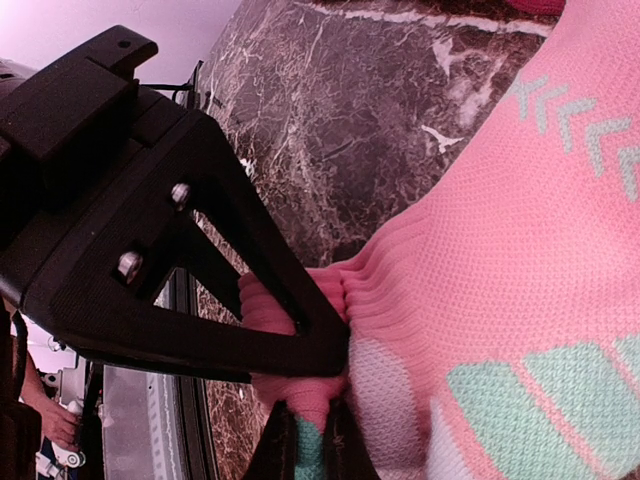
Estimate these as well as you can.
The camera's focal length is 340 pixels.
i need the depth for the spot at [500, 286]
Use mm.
63 mm

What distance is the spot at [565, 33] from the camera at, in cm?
6.0 cm

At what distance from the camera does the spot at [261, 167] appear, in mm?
187 mm

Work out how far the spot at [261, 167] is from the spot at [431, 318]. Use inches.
5.5 in

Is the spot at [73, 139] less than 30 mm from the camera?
Nope

